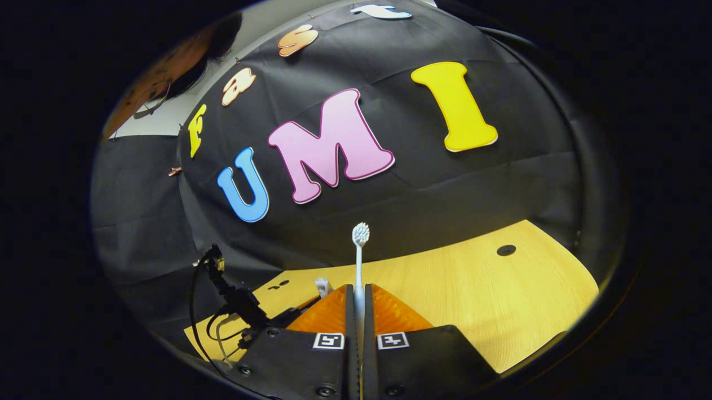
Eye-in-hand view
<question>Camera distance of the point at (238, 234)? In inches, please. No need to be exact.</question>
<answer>It's 30 inches away.</answer>
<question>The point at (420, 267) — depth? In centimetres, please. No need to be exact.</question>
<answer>Roughly 44 centimetres from the viewpoint.</answer>
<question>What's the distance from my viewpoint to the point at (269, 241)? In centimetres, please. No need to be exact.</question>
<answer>Somewhere near 74 centimetres.</answer>
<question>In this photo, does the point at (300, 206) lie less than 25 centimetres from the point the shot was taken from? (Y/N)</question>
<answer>N.</answer>
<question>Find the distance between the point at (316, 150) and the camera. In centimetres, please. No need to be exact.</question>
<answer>Somewhere near 51 centimetres.</answer>
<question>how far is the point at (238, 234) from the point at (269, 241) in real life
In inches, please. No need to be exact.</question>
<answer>Estimated: 8 inches.</answer>
